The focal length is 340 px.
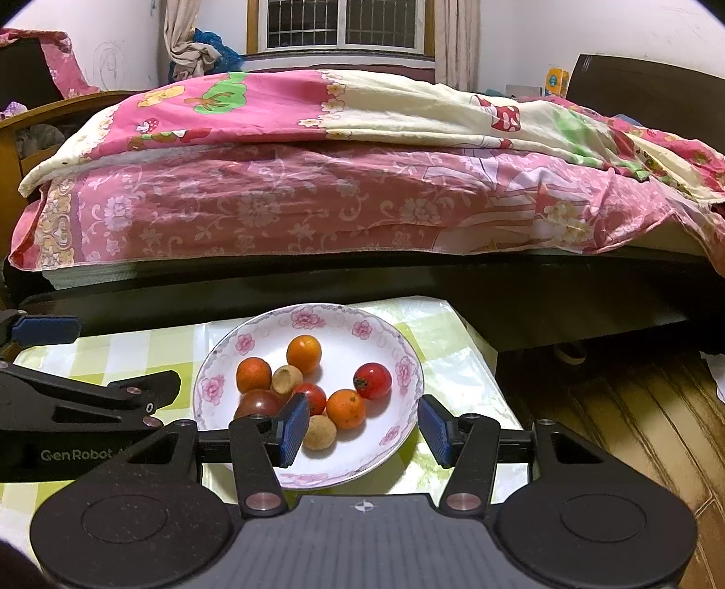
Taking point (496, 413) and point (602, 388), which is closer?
point (496, 413)

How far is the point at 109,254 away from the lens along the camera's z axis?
0.308m

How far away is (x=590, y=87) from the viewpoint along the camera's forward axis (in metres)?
1.422

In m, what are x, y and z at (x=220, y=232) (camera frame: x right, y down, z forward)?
(-0.144, -0.064, 0.321)

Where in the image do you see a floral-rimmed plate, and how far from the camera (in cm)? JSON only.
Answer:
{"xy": [401, 353], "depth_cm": 28.0}

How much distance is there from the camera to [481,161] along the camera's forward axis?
0.345 meters

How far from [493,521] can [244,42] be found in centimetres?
299.5

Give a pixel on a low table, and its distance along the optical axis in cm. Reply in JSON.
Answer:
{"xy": [456, 358], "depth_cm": 30.7}

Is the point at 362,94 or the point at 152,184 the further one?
the point at 362,94

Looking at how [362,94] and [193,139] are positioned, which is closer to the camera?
[193,139]

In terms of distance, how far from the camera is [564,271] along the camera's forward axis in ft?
1.314

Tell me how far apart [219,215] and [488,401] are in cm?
30.5

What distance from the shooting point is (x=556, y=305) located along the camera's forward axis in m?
0.428

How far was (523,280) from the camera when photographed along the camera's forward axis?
1.295 feet

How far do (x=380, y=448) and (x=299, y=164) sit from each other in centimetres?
26.7

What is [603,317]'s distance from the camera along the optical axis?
46.5 centimetres

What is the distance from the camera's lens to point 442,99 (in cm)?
36.2

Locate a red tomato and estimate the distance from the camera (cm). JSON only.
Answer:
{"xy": [372, 381], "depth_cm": 25.0}

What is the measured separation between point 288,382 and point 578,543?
0.243m

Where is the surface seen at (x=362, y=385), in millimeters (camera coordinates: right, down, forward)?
(0, 67, 247)

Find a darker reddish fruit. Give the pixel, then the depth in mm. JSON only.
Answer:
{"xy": [259, 403], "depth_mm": 222}

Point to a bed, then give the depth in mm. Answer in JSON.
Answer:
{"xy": [364, 188], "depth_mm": 326}
